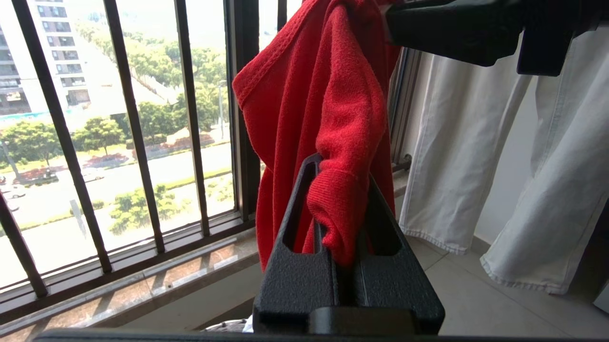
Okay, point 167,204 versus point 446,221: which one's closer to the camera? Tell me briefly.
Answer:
Point 446,221 is closer.
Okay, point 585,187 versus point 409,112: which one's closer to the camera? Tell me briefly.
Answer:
Point 585,187 is closer.
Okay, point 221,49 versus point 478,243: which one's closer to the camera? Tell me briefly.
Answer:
Point 221,49 is closer.
